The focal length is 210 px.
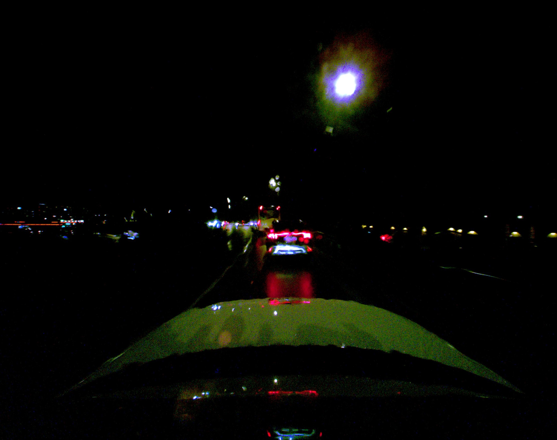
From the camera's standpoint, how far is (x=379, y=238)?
372 inches

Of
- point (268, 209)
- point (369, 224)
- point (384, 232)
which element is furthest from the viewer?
point (268, 209)

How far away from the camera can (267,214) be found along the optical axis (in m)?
22.1

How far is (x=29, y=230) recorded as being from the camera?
24.6 ft

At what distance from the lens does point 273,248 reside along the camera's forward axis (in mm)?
6986

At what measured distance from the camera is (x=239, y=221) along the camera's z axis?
5781cm

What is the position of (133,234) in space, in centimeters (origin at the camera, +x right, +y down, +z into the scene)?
(-952, 102, 1335)

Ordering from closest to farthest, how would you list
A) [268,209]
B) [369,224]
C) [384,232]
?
1. [384,232]
2. [369,224]
3. [268,209]

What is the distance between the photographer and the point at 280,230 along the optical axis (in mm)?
7042

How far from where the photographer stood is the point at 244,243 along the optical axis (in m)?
14.4

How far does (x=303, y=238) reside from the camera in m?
7.01

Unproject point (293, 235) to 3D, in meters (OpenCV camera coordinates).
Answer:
(0.39, 0.55, 7.06)

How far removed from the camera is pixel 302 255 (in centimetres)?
701

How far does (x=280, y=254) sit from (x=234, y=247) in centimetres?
574

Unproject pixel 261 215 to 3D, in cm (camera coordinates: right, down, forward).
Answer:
(-224, -32, 2202)

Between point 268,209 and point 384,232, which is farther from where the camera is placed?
point 268,209

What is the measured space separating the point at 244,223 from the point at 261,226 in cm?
3711

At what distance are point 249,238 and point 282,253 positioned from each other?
11.4 m

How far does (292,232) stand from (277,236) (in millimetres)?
517

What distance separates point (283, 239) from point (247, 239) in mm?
10774

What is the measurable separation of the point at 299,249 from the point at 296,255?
21 cm
